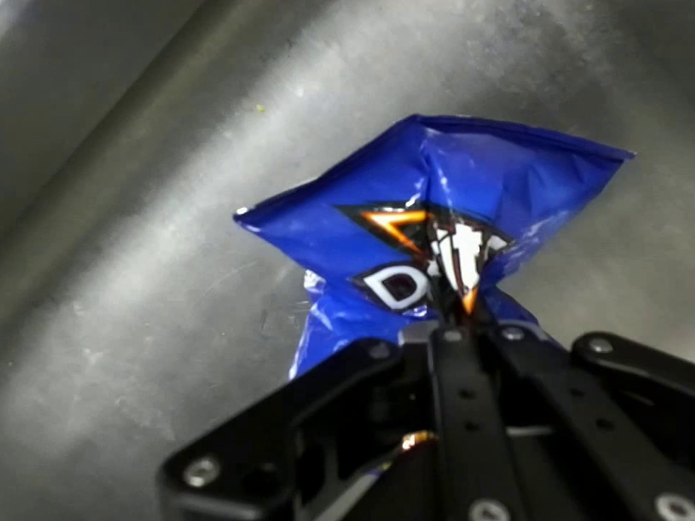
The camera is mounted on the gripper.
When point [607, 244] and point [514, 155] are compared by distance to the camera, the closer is point [514, 155].
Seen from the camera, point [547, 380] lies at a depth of 3.9 in.
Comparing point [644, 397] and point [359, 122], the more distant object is point [359, 122].
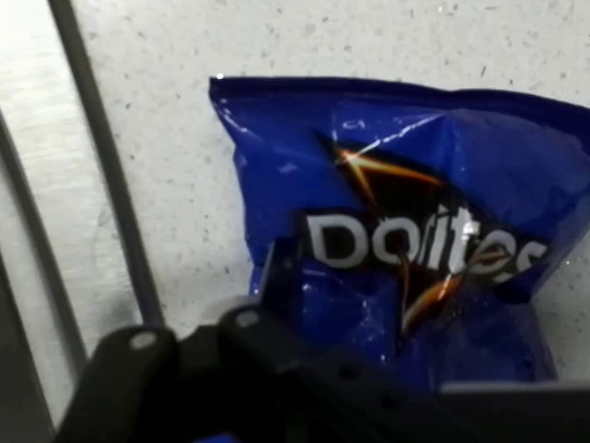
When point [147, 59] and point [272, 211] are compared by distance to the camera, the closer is point [272, 211].
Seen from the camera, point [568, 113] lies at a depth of 6.8 in.
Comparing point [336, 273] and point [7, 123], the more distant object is point [7, 123].
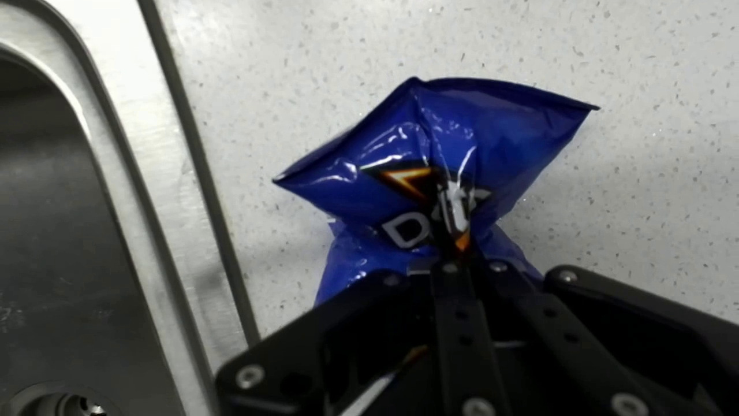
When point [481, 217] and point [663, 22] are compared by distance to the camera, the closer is point [481, 217].
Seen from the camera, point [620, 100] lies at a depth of 8.4 in.
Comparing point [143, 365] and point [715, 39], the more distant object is point [143, 365].
